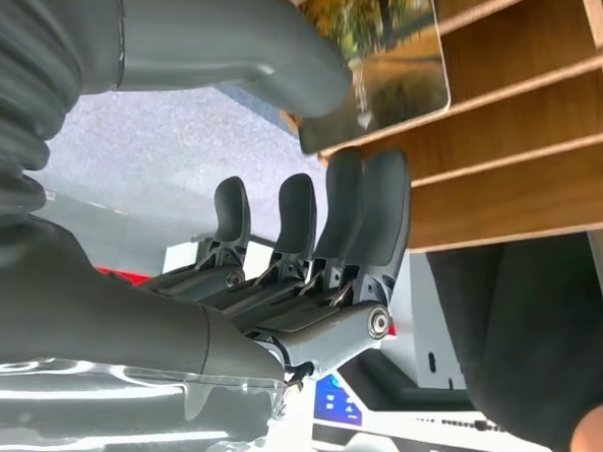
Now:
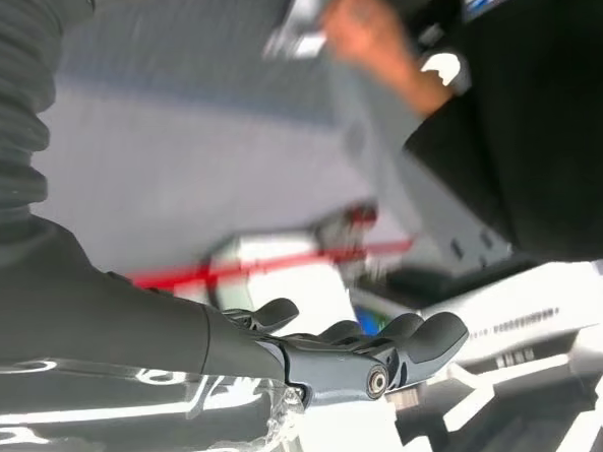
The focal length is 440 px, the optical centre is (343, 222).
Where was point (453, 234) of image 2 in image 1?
[432, 349]
